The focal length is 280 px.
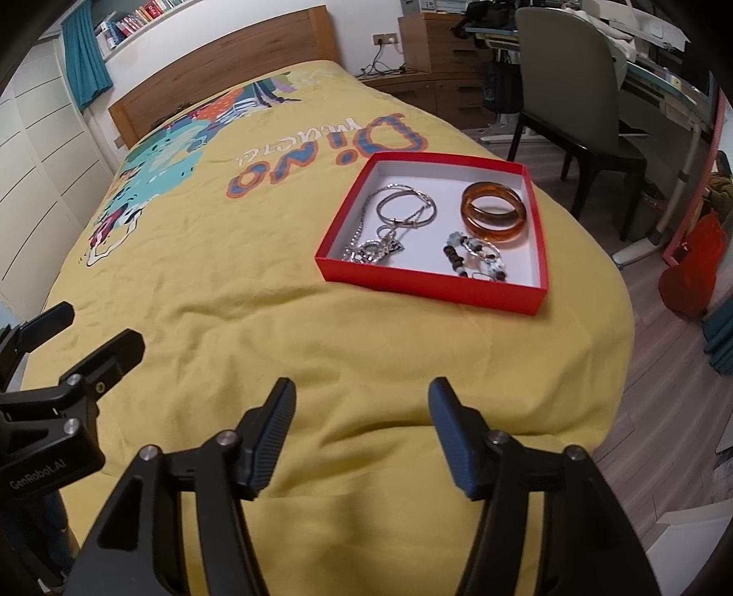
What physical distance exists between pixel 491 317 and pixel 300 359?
16.4 centimetres

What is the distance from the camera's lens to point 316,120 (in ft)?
1.957

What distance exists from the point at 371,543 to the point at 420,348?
14.9 centimetres

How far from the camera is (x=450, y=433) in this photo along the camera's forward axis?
0.279 ft

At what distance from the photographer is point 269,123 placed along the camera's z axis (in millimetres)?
691

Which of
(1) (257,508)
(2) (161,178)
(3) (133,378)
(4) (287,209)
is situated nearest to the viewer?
(1) (257,508)

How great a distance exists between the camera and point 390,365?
0.214 metres

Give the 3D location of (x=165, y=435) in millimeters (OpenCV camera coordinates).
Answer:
(-188, 121, 200)

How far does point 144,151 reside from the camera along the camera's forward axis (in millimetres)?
1012

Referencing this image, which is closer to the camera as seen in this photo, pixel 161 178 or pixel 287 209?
pixel 287 209

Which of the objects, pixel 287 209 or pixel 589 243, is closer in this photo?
pixel 589 243

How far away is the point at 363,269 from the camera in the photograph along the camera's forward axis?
0.237 meters

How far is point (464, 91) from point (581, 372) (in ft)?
6.066

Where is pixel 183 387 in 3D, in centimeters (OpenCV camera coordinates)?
(-17.1, 7.5, 22.2)

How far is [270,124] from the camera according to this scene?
68.4 cm

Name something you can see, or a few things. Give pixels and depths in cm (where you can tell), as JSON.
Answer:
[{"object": "yellow printed bedspread", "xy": [257, 330], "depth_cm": 25.4}, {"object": "beaded bracelet", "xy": [482, 254]}]

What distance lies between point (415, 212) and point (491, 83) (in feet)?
4.992

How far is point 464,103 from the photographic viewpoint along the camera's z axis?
135.6 cm
